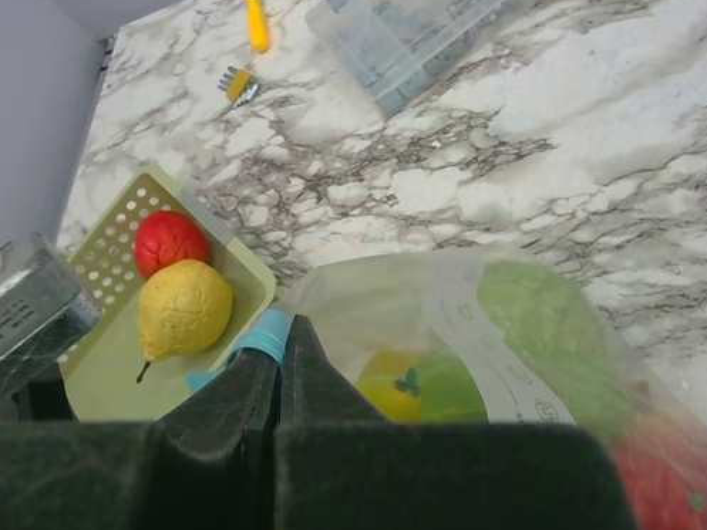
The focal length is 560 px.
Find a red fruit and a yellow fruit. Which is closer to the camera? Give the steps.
Red fruit: pixel (169, 239), depth ≈ 47.5 cm
Yellow fruit: pixel (185, 300), depth ≈ 43.2 cm
Depths: 43.2 < 47.5
Answer: yellow fruit
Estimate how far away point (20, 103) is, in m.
0.71
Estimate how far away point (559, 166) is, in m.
0.39
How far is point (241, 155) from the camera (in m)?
0.56
